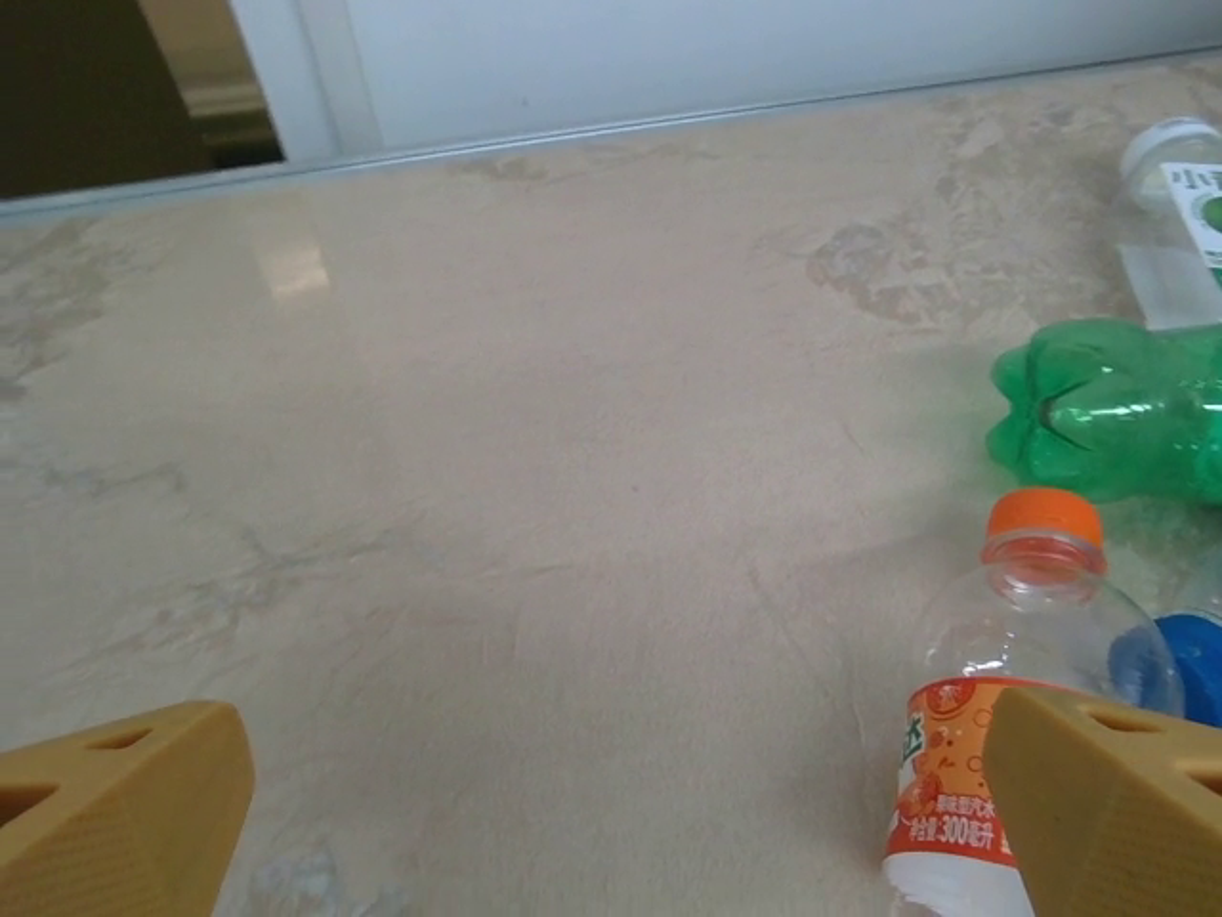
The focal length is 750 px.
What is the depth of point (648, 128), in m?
0.437
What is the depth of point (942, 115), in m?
0.443
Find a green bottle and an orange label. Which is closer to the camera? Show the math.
Green bottle: pixel (1114, 419), depth ≈ 22.7 cm
Orange label: pixel (944, 807), depth ≈ 16.1 cm
Compare the depths: 16.1 < 22.7
Closer to the camera: orange label
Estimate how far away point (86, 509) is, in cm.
27.2
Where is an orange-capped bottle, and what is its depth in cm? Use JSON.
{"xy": [1033, 616], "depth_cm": 19.6}
